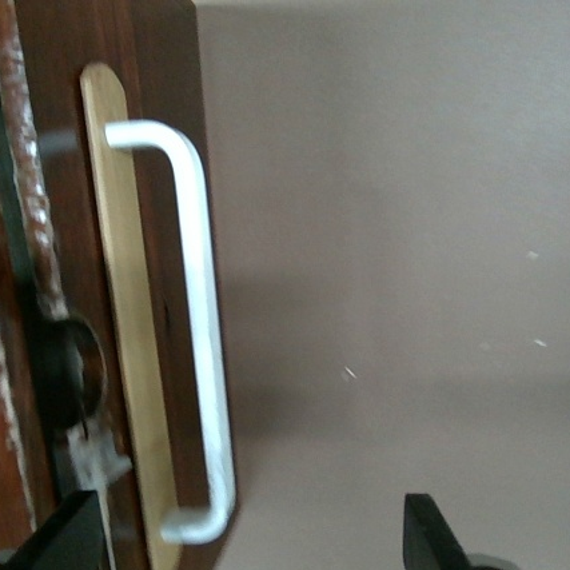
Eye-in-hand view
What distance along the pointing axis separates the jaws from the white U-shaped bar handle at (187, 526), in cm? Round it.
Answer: 5 centimeters.
